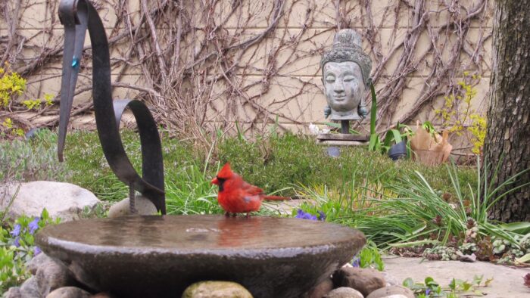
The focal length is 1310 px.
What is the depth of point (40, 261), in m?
5.11
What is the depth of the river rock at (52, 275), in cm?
455.9
